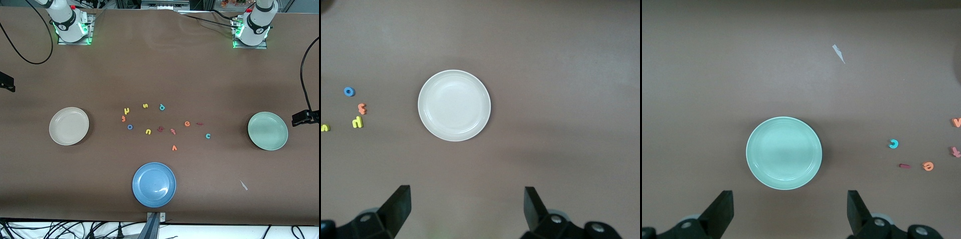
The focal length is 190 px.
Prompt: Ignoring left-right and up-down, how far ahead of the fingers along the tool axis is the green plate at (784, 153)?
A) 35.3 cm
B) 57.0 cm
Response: A

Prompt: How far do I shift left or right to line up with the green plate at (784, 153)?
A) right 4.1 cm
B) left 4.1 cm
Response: B

